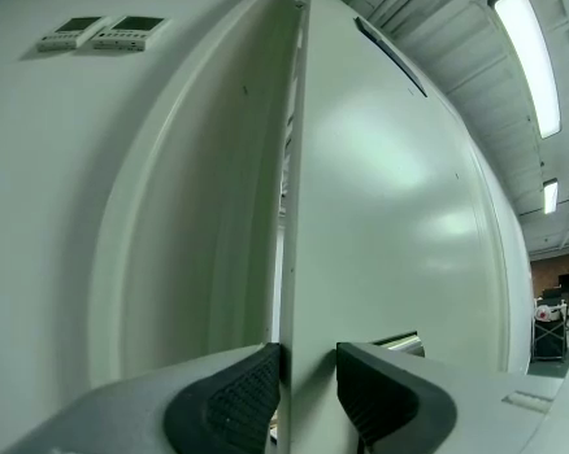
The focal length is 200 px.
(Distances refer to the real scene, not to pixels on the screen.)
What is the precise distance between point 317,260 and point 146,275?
0.107 m

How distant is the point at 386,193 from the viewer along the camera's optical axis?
0.148 metres

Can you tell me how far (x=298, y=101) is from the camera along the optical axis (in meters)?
0.146

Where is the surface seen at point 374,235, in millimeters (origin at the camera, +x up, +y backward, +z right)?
(-5, -132, 65)

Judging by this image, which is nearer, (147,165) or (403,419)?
(403,419)

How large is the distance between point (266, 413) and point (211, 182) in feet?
0.507

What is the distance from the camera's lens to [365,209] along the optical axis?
0.135 meters

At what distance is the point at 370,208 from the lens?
13.7 centimetres

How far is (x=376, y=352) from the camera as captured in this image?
80mm

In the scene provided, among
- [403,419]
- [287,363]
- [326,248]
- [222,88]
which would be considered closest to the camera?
[403,419]

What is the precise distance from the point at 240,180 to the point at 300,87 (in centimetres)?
9.4

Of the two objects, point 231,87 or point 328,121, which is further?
point 231,87

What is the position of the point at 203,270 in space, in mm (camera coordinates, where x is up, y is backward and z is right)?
(-28, -125, -54)

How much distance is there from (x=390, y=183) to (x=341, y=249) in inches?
3.26

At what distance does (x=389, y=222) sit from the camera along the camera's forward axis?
0.140m

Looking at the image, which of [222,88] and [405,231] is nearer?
[405,231]

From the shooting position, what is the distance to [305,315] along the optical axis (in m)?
0.101

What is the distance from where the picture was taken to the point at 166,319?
0.106 m

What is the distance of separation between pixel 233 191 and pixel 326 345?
0.414ft

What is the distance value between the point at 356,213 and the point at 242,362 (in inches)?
4.47

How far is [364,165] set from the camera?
146mm

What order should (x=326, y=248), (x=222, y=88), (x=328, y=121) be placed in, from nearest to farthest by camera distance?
(x=326, y=248), (x=328, y=121), (x=222, y=88)

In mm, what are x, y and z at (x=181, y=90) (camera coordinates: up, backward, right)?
(128, -157, -96)
